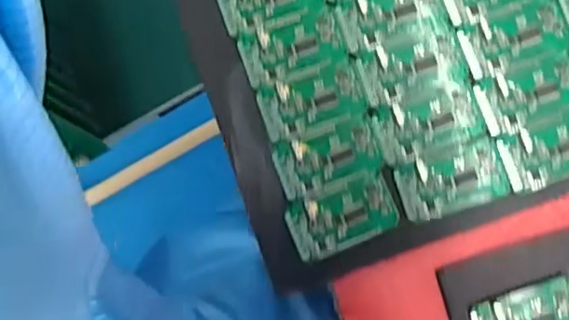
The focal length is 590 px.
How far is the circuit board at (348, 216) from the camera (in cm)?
41.4
